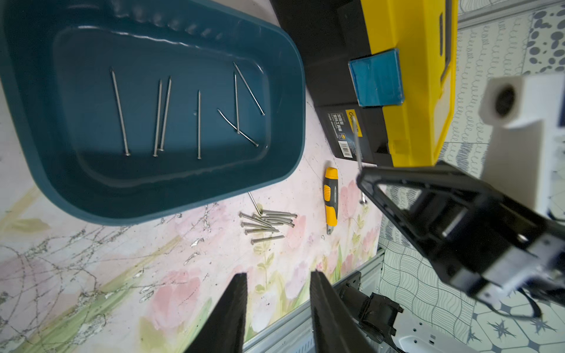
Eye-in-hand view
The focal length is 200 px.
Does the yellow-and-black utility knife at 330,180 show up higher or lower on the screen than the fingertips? The yellow-and-black utility knife at 330,180 is higher in the picture.
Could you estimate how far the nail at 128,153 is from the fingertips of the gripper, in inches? Estimated at 7.4 in.
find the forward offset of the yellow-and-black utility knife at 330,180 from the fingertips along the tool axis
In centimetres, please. It's 30.1 cm.
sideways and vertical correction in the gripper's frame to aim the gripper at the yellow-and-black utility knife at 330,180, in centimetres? Go 10.9 cm right and 11.5 cm down.
